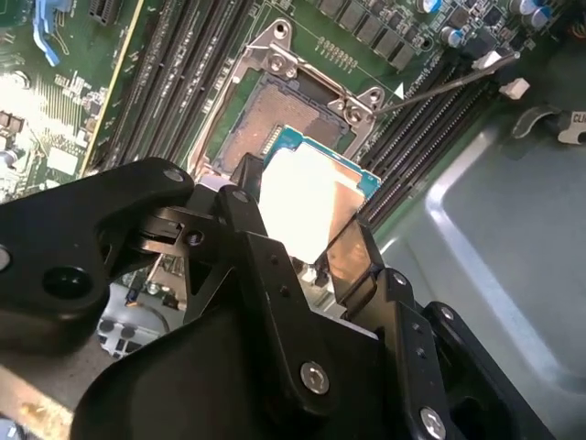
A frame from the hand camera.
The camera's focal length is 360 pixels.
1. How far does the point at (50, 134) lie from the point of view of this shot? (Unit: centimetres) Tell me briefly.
18.3cm from the camera.
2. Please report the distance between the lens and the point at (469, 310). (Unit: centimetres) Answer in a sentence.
It's roughly 16.0cm from the lens.
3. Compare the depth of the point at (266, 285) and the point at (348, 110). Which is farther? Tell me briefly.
Looks like the point at (348, 110).
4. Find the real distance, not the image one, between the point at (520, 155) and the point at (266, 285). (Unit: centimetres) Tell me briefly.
Estimated: 16.0cm.
